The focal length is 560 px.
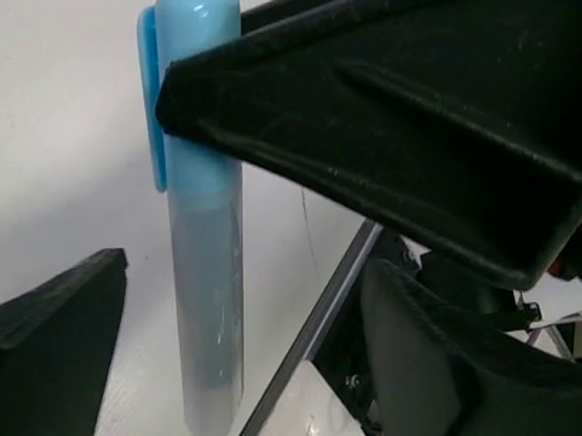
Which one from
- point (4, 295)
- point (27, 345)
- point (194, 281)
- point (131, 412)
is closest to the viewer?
point (27, 345)

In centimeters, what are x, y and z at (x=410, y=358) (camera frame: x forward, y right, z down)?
(9.9, 2.1, 2.4)

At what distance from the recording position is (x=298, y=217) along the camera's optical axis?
1.655ft

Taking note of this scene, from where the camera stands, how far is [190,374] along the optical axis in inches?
5.65

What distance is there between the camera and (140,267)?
37.0cm

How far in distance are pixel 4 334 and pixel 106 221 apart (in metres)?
0.28

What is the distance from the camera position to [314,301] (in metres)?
0.49

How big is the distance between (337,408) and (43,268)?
26.3cm

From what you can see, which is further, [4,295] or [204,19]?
[4,295]

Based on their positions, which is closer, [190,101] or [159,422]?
[190,101]

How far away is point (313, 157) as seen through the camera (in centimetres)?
10.7

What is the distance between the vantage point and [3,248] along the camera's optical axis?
0.31 m

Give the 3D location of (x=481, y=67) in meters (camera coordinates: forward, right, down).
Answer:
(0.101, 0.034, -0.027)

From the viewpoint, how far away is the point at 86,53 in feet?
1.25

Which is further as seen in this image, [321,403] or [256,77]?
[321,403]

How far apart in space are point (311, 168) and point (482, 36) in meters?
0.04

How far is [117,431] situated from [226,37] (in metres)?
0.29

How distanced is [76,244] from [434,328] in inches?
11.44

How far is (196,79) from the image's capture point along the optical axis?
3.94 inches

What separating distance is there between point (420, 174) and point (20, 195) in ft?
0.92

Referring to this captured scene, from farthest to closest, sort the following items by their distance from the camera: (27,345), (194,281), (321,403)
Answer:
(321,403) → (194,281) → (27,345)

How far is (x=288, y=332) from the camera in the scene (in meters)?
0.46

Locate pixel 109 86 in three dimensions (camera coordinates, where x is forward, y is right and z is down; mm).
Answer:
(389, -129, -94)
